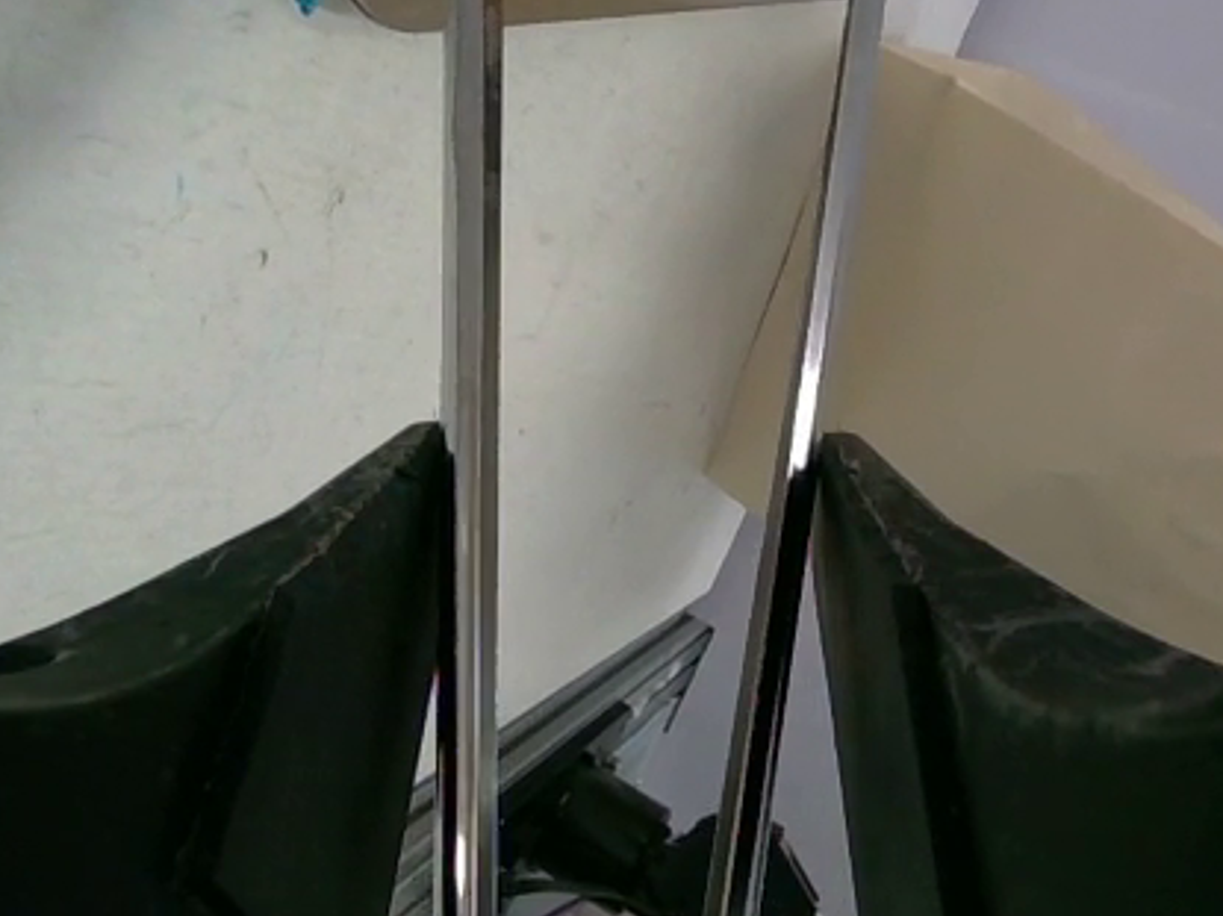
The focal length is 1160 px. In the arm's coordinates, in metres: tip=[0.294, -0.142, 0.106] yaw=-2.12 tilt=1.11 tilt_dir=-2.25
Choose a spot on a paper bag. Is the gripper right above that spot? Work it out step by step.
Paper bag: pixel (1065, 354)
Where the gripper would land: (96, 203)
Offset right in the image ≈ 0.220 m
Offset up in the image ≈ -0.252 m
Image right, in the arm's axes = (cos(yaw), sin(yaw)) = (cos(-2.12), sin(-2.12)) = (-0.522, -0.853)
Image up, in the arm's axes = (-sin(yaw), cos(yaw)) = (0.853, -0.522)
Move = offset right * image right + offset up * image up = 0.220 * (-0.522, -0.853) + (-0.252) * (0.853, -0.522) = (-0.330, -0.056) m
New position = tip + move = (0.294, -0.142) + (-0.330, -0.056) = (-0.036, -0.198) m
Length of the move = sqrt((-0.330)^2 + (-0.056)^2) = 0.335 m
Lined up (within 0.02 m)? 0.335 >= 0.02, so no
